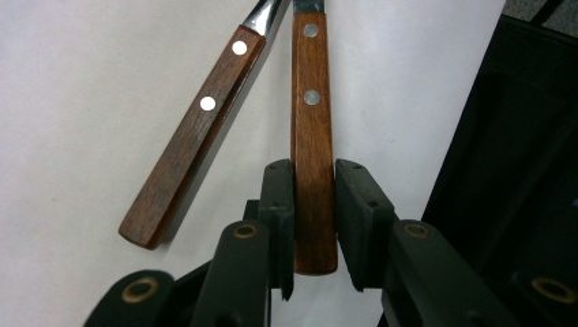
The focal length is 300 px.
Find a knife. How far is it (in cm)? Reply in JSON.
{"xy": [179, 170], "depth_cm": 11.8}
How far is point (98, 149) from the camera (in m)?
0.13
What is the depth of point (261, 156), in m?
0.13
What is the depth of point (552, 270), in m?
0.16
